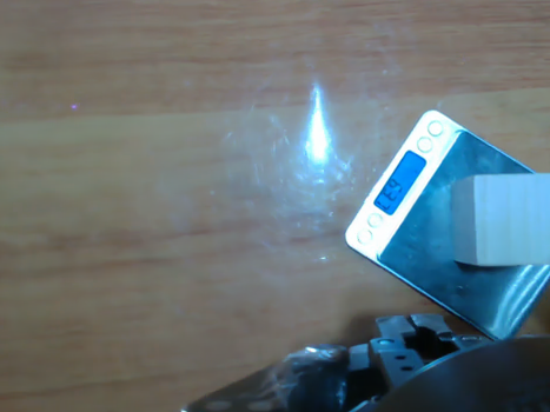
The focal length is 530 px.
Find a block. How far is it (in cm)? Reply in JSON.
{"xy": [507, 206], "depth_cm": 29.0}
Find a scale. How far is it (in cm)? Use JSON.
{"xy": [399, 231], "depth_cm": 34.3}
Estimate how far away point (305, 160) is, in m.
0.359
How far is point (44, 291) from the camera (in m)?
0.361
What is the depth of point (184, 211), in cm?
36.1
